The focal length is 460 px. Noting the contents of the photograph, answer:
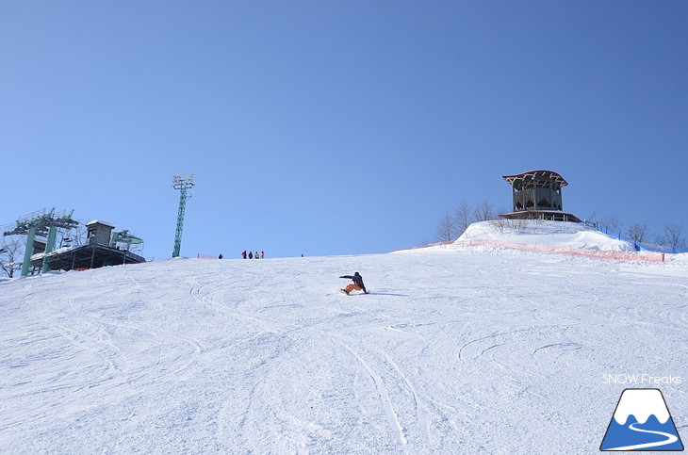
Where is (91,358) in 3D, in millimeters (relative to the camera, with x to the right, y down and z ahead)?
(-4854, 2522, 8867)

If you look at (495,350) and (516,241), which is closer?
(495,350)

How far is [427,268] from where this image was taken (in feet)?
79.9

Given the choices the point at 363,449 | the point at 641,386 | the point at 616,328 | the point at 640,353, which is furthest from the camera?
the point at 616,328

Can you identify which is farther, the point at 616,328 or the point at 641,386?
the point at 616,328

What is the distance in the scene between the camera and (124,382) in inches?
289

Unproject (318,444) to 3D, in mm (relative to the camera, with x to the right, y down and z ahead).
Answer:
(-291, 2432, 5168)

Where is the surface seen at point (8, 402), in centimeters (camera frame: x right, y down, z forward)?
(-479, 251, 659)

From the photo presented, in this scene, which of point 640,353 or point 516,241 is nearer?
point 640,353

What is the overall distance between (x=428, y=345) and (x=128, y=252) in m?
51.4

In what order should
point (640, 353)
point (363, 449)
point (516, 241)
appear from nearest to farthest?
point (363, 449) → point (640, 353) → point (516, 241)

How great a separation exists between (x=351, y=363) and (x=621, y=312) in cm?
921

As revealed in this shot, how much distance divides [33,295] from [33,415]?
47.1ft

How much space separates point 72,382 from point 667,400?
8.95m

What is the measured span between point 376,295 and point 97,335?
8.81m

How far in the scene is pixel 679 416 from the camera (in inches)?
230

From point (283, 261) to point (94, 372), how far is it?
2063cm

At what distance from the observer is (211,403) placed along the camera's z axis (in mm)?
6352

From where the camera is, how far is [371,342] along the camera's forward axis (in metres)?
9.76

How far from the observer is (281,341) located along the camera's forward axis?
32.6 ft

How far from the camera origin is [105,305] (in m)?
14.8

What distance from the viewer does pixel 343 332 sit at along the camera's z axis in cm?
1072

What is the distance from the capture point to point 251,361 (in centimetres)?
848
